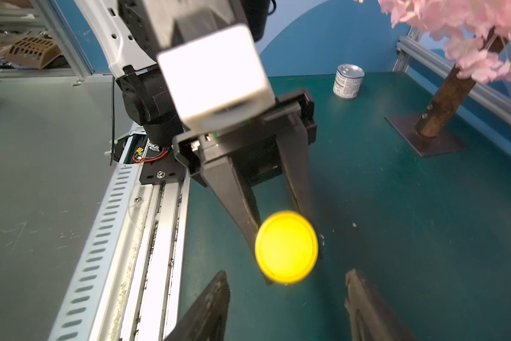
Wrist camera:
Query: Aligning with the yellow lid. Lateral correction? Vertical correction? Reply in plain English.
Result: 0.1 cm right and 0.7 cm up, then it's aligned.
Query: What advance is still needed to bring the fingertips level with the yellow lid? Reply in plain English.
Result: Around 1.6 cm to go.
